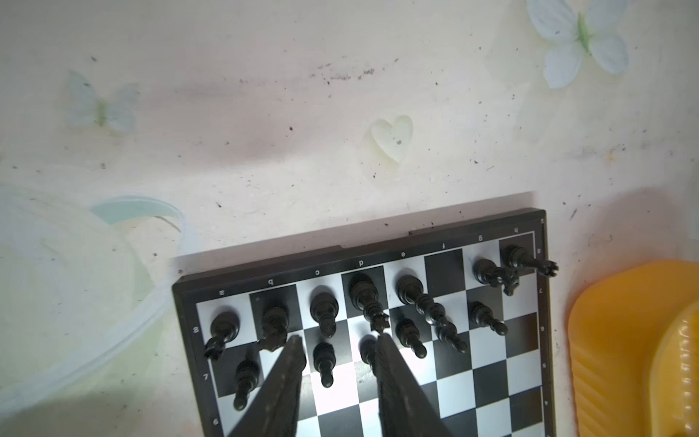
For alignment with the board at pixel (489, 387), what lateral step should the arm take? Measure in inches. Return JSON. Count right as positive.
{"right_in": 4.9}
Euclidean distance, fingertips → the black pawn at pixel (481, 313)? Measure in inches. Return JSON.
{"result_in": 5.7}
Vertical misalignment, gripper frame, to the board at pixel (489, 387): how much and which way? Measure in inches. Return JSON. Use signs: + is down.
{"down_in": 4.9}
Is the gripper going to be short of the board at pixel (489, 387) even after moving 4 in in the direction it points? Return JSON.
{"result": false}
